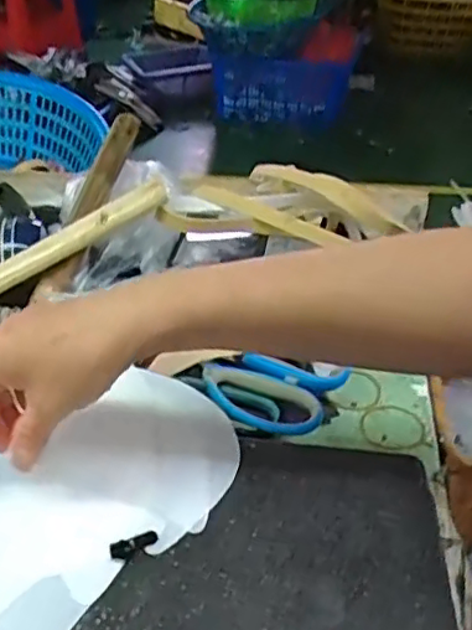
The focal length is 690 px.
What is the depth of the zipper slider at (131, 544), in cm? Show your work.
Endpoints: (110, 554), (158, 539)
Physical size ≈ 2.8 cm
Apparent size = sqrt((158 - 110)^2 + (554 - 539)^2) = 50 px
Depth = focal length * physical size / apparent size = 690 * 2.8 / 50 = 38.6 cm
